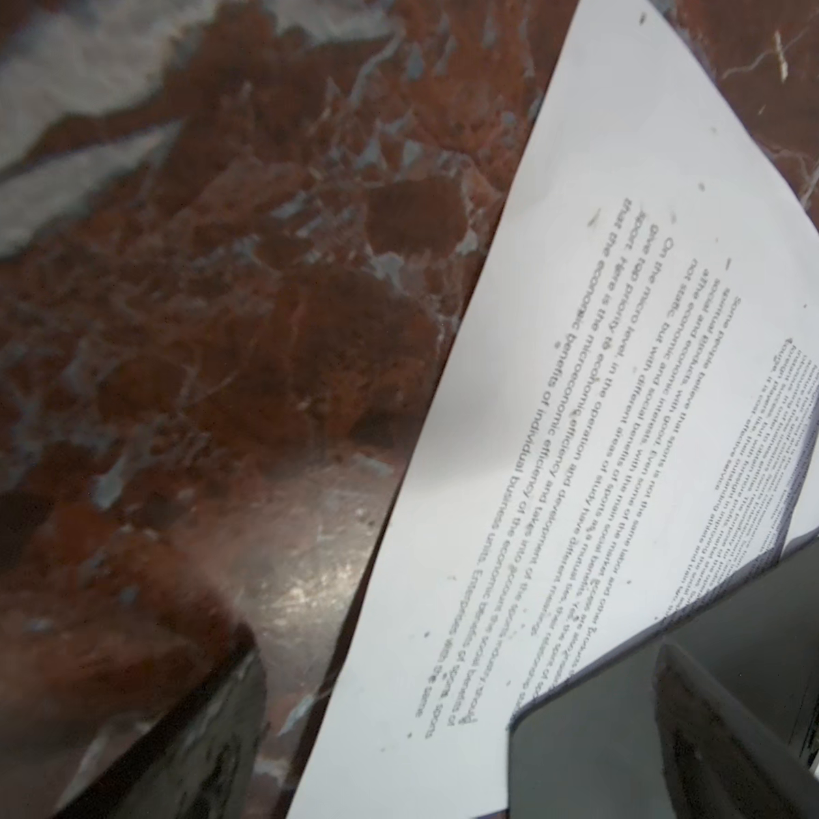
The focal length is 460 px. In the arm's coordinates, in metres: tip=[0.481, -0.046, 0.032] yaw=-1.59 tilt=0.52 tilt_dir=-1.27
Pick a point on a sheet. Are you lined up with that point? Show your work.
Sheet: pixel (606, 470)
Where the gripper would land: (414, 611)
Gap right in the picture ≈ 0.061 m
Gap up in the picture ≈ 0.021 m
Picture right, in the arm's axes = (cos(yaw), sin(yaw)) = (cos(-1.59), sin(-1.59)) = (-0.019, -1.000)
Picture up, in the arm's axes = (-sin(yaw), cos(yaw)) = (1.000, -0.019)
Move = gap right × picture right + gap up × picture up = 0.061 × (-0.019, -1.000) + 0.021 × (1.000, -0.019) = (0.020, -0.061) m
Goal = tip + move = (0.481, -0.046) + (0.020, -0.061) = (0.501, -0.107) m
Distance to move = √(0.020² + (-0.061)²) = 0.064 m
Lined up (within 0.02 m)? 0.064 ≥ 0.02, so no
